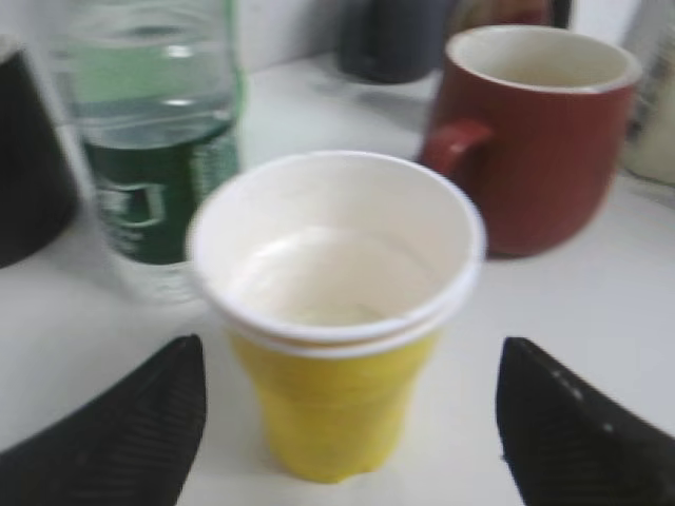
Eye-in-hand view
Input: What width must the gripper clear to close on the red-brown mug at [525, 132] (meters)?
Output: About 0.08 meters
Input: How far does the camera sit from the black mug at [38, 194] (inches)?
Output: About 10 inches
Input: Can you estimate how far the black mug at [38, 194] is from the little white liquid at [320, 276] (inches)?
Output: About 6 inches
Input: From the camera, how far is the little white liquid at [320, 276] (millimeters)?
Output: About 156 millimeters
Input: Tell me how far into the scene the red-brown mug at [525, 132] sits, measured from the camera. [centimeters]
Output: About 20 centimeters
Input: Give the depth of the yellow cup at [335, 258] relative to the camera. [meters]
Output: About 0.16 meters
